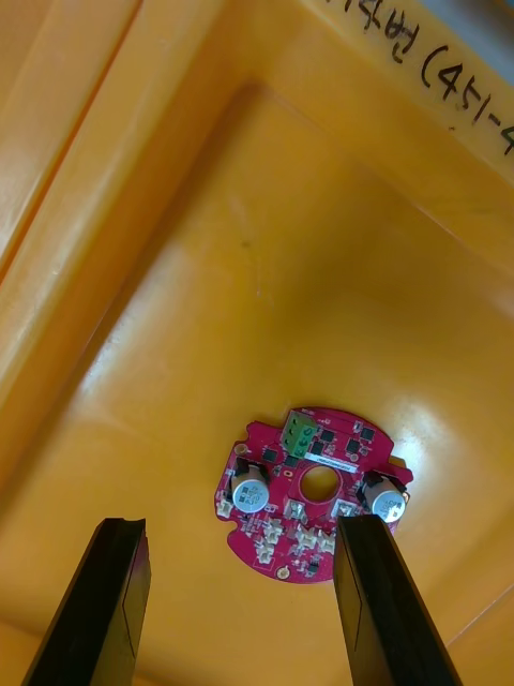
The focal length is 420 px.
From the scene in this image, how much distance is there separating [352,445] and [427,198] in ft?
0.366

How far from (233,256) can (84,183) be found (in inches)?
3.09

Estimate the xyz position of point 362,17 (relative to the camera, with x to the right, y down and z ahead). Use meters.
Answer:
(0.026, -0.071, 0.093)

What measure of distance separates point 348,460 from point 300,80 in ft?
0.516

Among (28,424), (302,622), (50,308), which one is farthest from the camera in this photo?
(302,622)

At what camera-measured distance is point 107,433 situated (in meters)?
0.197

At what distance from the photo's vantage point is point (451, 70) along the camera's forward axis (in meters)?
0.097

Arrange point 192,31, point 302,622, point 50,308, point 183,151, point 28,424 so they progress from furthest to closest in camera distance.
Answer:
1. point 302,622
2. point 28,424
3. point 183,151
4. point 50,308
5. point 192,31

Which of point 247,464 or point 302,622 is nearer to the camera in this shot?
point 247,464

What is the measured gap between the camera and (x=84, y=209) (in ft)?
0.345

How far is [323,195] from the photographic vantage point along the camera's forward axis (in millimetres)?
167

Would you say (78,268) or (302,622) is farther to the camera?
(302,622)

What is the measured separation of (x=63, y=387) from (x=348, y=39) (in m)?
0.168

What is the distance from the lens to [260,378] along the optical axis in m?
0.190

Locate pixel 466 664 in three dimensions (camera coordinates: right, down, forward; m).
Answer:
(0.126, 0.191, 0.240)

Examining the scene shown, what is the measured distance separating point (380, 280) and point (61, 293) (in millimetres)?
125

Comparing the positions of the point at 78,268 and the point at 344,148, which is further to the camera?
the point at 344,148

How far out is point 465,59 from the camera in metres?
0.096

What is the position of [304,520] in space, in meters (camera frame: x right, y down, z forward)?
(0.027, 0.087, 0.194)

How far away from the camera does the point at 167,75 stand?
3.80 inches

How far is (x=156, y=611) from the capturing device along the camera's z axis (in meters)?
0.232

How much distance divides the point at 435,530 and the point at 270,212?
0.183 metres

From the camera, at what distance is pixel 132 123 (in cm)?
9.9
